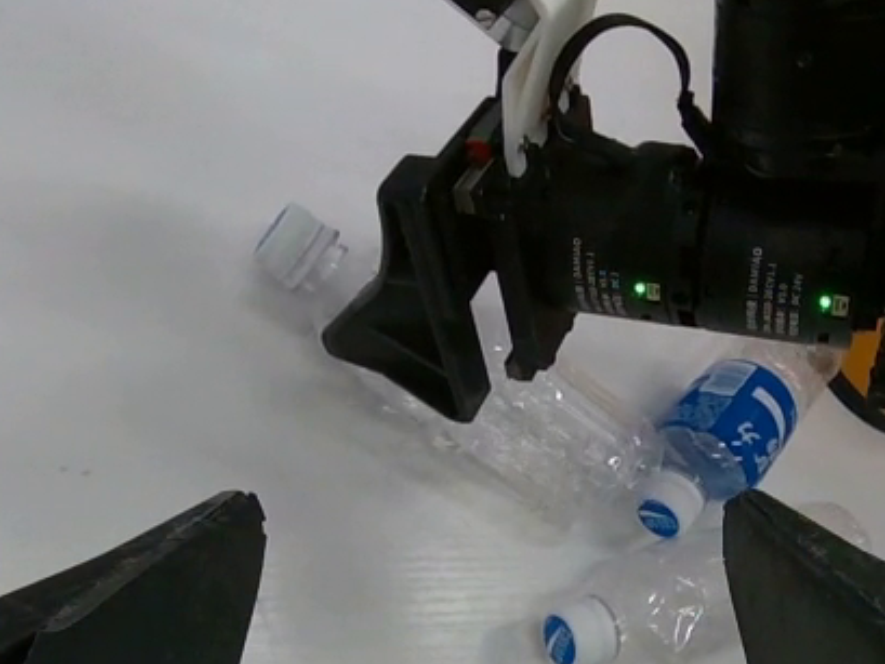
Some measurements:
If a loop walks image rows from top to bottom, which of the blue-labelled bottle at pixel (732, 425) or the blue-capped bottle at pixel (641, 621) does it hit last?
The blue-capped bottle
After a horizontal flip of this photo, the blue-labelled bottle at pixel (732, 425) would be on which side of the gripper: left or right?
Left
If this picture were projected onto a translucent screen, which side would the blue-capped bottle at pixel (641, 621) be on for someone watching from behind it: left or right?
Left
